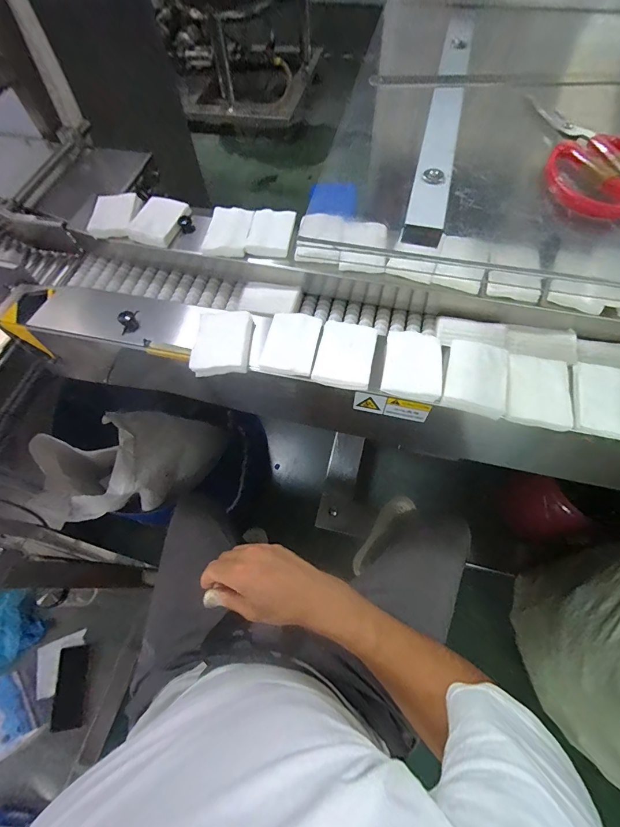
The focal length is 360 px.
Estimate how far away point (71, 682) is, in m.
0.811
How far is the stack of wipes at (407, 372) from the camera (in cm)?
48.6
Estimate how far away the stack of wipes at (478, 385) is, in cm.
46.2
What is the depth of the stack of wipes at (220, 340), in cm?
50.5
